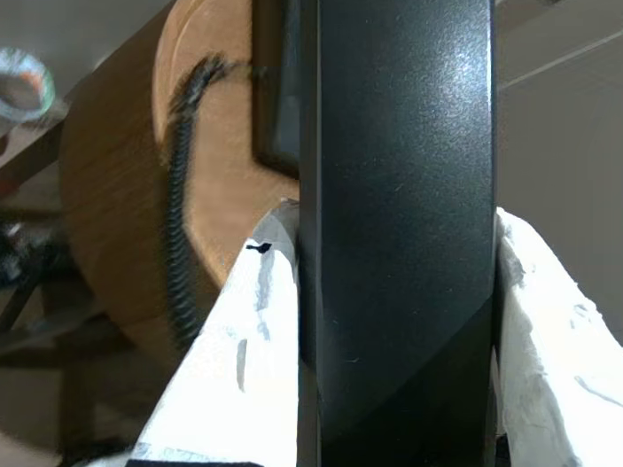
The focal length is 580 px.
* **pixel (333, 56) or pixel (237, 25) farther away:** Pixel (237, 25)
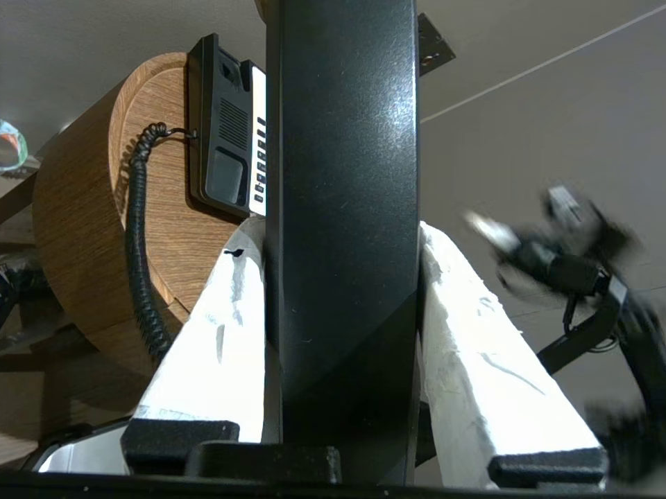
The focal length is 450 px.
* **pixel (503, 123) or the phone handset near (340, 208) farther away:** Pixel (503, 123)
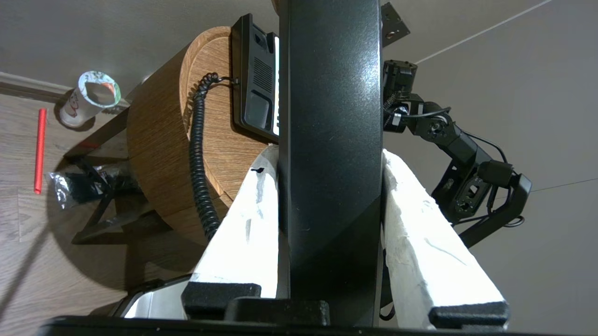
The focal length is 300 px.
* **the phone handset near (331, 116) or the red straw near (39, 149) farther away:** The red straw
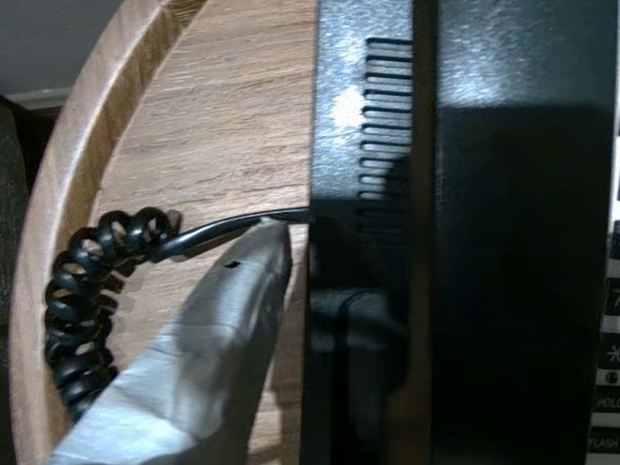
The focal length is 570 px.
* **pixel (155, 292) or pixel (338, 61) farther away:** Pixel (155, 292)
